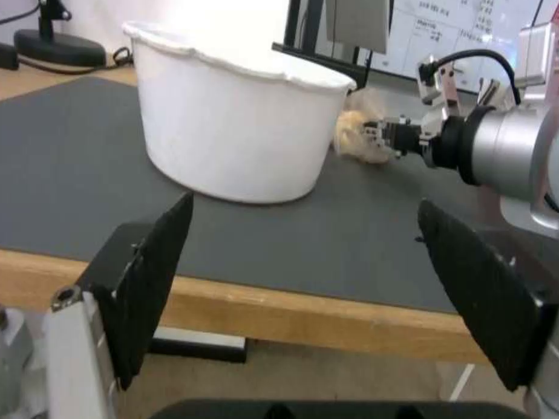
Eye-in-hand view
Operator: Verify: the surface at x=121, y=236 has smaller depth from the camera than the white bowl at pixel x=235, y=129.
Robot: yes
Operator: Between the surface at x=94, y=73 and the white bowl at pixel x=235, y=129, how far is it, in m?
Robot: 0.464 metres
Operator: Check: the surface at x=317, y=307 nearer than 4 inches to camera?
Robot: no
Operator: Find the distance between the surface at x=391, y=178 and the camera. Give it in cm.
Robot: 42.0 centimetres
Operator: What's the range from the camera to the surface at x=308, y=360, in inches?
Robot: 48.4 inches
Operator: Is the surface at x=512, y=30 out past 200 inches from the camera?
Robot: no
